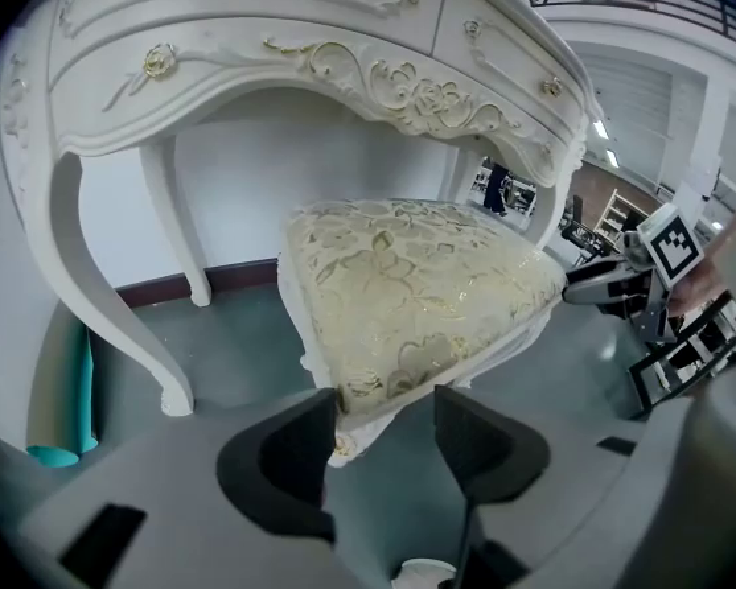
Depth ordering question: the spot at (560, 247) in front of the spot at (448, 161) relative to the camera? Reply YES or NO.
NO.

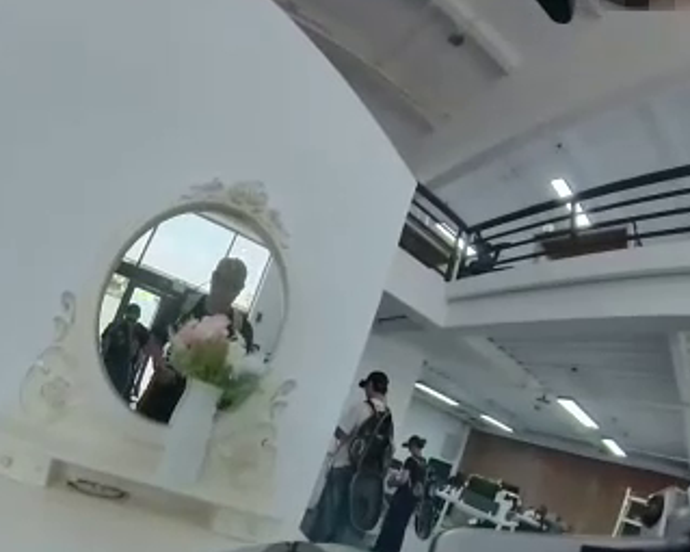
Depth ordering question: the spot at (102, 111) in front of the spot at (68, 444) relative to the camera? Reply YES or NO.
NO.

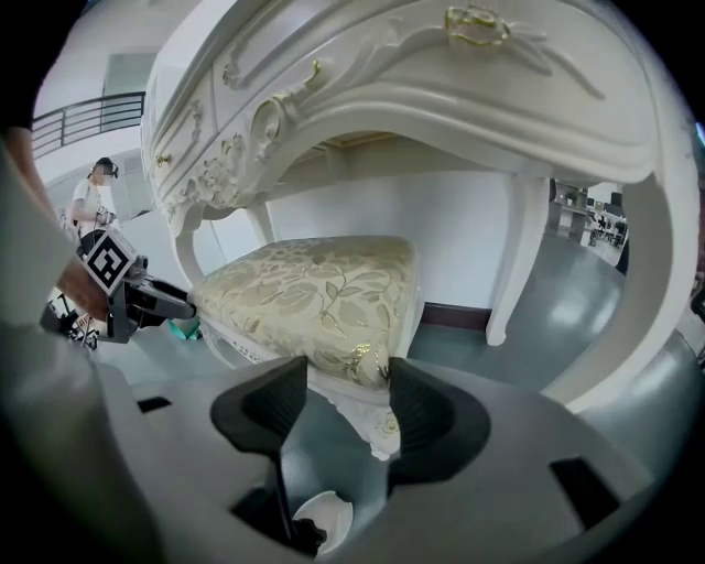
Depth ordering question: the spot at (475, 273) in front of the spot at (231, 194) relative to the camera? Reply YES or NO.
NO.

